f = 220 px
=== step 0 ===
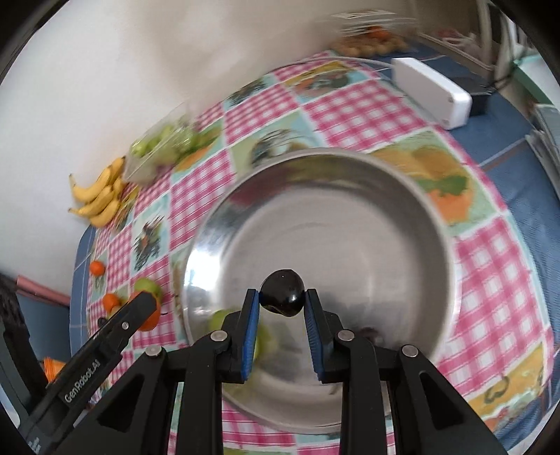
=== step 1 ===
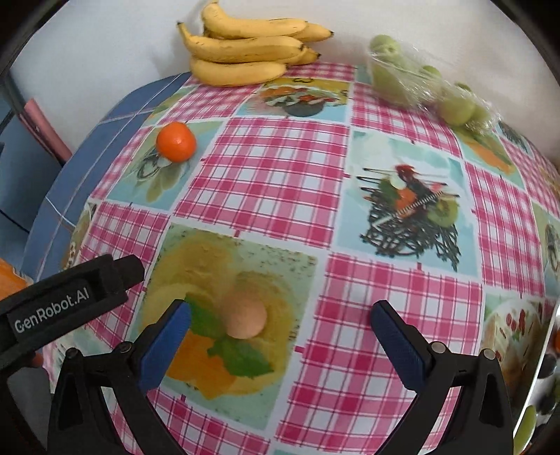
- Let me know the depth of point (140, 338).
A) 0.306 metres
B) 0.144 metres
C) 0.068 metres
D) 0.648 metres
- C)
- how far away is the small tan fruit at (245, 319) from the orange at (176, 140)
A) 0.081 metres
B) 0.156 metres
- B)
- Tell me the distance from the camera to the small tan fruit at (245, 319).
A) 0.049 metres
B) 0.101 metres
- B)
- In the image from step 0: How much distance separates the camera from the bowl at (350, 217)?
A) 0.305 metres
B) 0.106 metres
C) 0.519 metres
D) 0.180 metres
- D)
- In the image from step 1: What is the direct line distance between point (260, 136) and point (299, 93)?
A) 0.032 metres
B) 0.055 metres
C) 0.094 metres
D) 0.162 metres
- C)
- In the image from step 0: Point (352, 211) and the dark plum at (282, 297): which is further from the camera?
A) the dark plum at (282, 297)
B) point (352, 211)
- B)
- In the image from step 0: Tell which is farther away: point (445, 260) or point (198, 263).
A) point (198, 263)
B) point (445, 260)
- A)
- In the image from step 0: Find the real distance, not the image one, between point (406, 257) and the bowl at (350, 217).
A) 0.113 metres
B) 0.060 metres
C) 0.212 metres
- B)
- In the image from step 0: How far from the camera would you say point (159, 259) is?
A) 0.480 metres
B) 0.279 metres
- B)
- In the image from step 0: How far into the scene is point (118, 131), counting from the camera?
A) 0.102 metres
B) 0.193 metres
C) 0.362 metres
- C)
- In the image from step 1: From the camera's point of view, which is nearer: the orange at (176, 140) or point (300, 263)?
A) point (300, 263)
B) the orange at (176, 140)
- A)
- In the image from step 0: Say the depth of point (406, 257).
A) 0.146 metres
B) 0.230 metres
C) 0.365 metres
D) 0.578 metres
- A)
